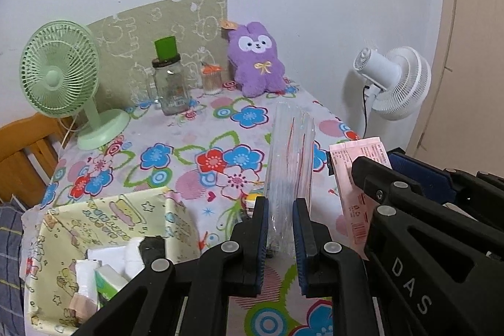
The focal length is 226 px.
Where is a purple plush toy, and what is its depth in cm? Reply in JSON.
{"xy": [257, 59], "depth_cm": 54.4}
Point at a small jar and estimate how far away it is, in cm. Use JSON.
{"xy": [211, 78], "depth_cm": 56.3}
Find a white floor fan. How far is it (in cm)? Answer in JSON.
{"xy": [393, 83], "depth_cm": 68.4}
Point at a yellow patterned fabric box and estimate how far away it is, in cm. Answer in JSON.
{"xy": [103, 237], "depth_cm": 20.6}
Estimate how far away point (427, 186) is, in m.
0.11
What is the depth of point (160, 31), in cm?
50.1
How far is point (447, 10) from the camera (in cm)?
72.8
